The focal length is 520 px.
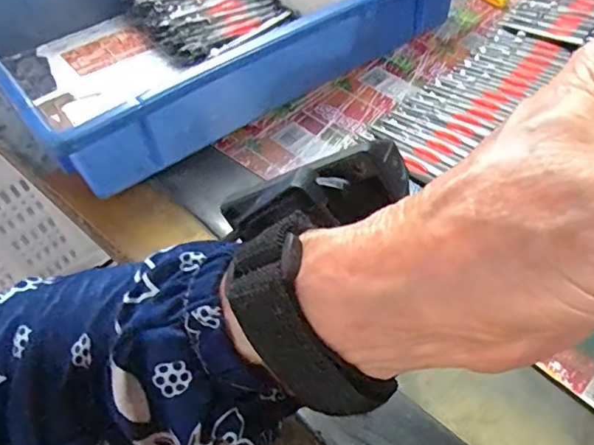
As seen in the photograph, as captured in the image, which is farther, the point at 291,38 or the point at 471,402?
the point at 291,38

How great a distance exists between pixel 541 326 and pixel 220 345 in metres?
0.091

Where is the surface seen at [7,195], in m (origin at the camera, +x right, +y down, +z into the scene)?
(-0.356, -0.033, 0.681)

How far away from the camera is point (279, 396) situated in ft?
0.548

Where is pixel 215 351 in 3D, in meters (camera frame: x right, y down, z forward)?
(-0.024, 0.039, 0.157)

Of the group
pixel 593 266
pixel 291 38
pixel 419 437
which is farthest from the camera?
pixel 291 38

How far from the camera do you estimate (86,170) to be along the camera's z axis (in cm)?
37.8

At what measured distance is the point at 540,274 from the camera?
0.101m

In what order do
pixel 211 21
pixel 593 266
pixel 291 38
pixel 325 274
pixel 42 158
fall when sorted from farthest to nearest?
1. pixel 211 21
2. pixel 42 158
3. pixel 291 38
4. pixel 325 274
5. pixel 593 266

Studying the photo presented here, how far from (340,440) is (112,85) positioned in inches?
15.86

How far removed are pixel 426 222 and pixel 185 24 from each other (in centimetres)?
45.4

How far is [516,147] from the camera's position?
110 millimetres

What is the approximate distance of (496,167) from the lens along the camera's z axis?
0.360 feet

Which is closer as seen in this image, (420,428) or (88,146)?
(420,428)

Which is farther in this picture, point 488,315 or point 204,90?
point 204,90

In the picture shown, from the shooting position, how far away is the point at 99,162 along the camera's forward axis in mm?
380

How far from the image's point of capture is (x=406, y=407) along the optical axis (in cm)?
28.3

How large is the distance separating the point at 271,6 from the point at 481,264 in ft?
1.607

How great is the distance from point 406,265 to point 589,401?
23.7cm

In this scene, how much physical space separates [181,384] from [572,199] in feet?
0.402

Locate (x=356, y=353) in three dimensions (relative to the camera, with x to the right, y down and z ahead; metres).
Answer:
(0.017, 0.036, 0.141)

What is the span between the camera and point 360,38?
47.6cm

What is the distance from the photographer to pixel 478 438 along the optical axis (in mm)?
277
